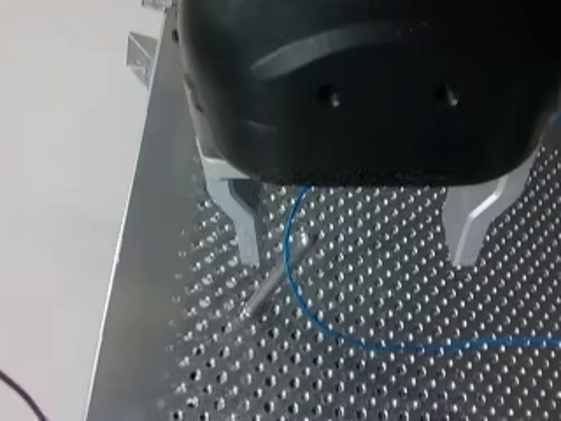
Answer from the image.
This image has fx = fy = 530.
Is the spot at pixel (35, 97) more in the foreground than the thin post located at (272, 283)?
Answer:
no
